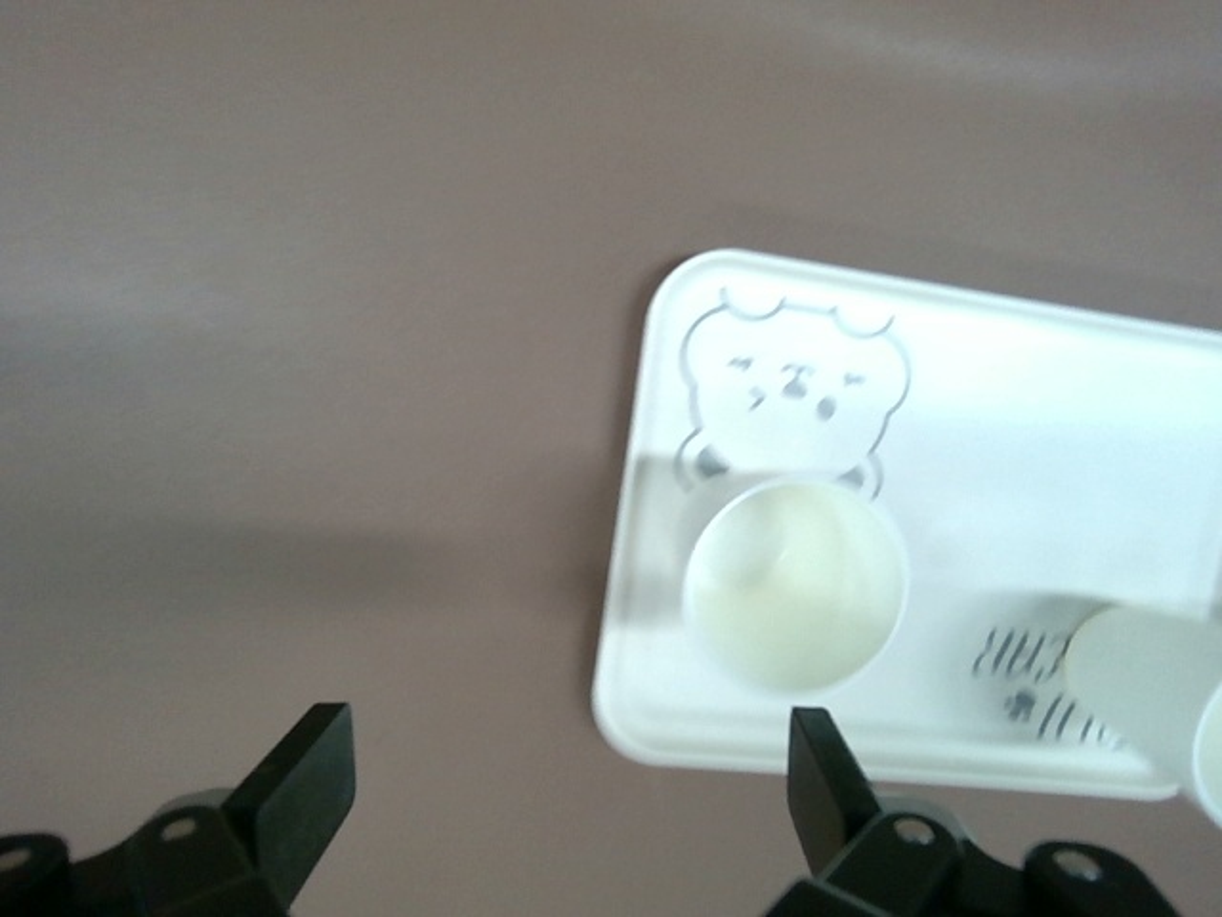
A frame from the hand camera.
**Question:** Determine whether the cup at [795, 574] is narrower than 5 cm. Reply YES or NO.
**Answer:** NO

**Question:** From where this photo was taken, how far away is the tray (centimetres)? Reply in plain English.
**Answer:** Looks like 33.4 cm.

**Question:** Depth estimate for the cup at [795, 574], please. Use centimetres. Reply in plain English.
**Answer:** Approximately 32.7 cm.

